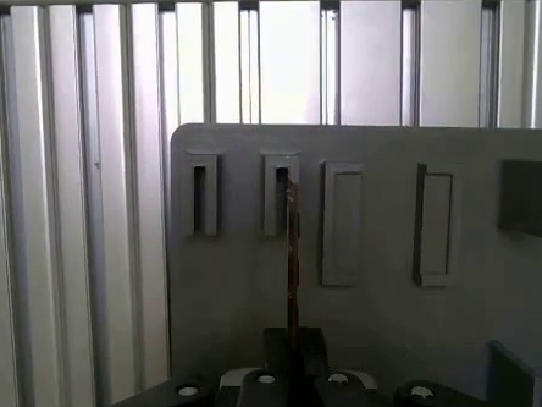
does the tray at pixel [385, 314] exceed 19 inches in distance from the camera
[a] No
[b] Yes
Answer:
a
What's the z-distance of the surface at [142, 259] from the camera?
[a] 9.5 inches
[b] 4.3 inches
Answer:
a
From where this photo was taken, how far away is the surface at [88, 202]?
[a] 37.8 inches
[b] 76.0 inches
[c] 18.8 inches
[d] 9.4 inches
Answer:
d
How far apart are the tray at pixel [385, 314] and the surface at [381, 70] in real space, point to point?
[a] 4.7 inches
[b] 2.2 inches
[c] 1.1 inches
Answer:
a
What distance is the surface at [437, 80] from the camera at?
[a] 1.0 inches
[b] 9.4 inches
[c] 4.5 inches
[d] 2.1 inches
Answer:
b
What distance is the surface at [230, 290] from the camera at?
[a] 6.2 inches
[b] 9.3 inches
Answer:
b
